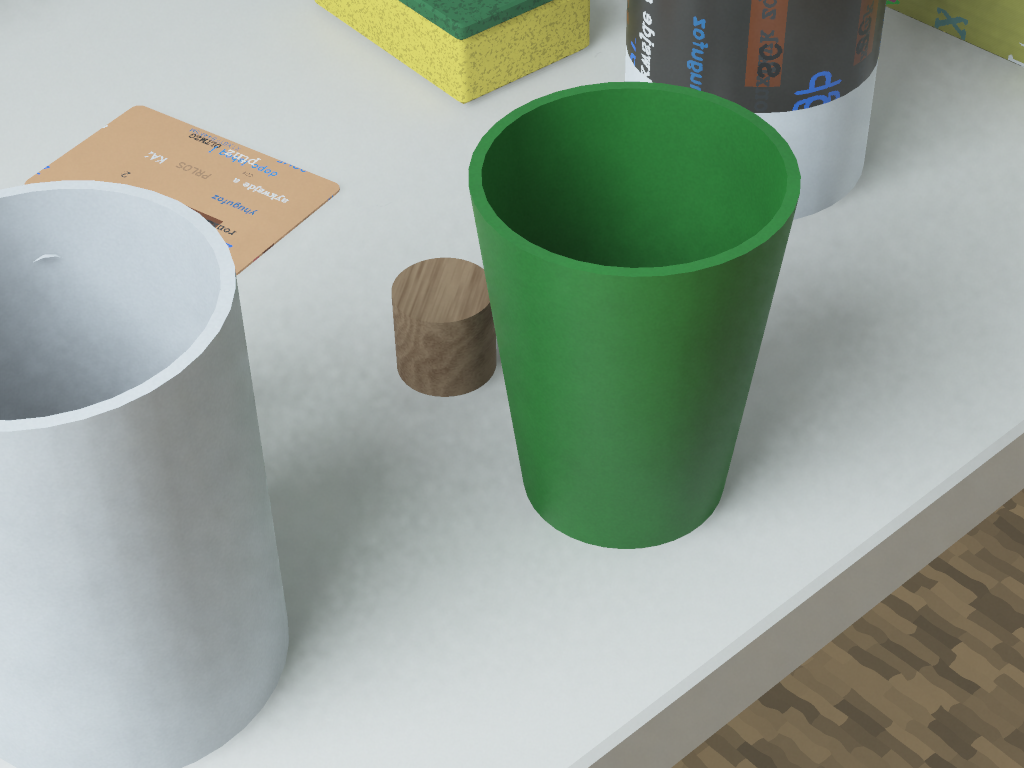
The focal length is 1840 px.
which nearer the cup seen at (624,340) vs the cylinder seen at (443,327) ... cup
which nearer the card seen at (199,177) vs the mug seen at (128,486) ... mug
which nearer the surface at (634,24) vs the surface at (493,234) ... surface at (493,234)
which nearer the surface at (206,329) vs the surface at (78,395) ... surface at (206,329)
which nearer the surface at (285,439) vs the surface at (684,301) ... surface at (684,301)
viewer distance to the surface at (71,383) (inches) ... 16.8
